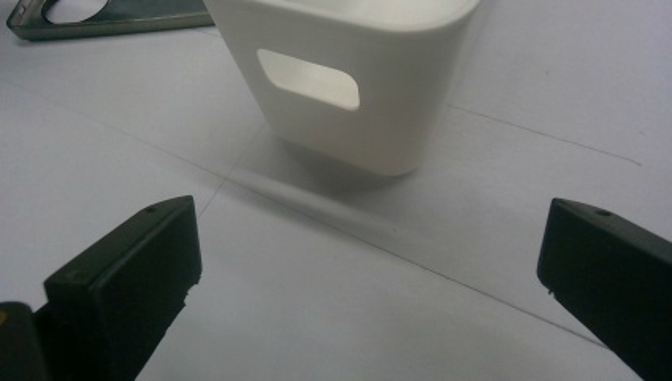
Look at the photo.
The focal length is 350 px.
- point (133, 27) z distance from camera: 249 mm.
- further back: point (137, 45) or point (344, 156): Point (137, 45).
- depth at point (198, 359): 149 mm.
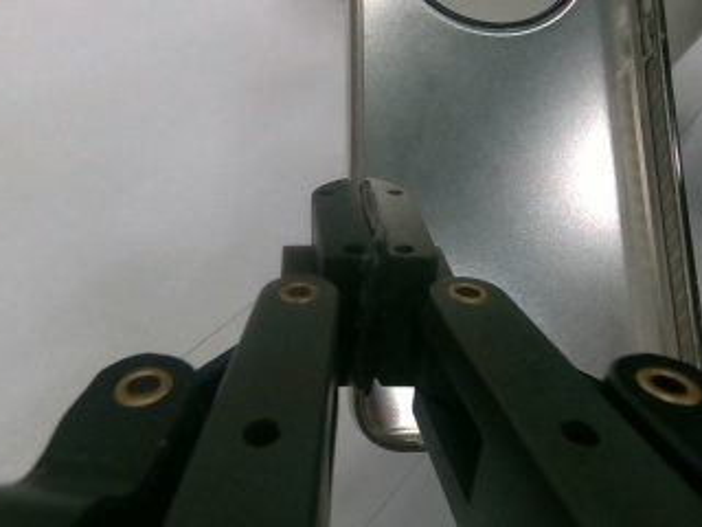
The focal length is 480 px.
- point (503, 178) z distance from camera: 121 mm.
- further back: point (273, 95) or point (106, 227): Point (273, 95).
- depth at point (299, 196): 247 mm.
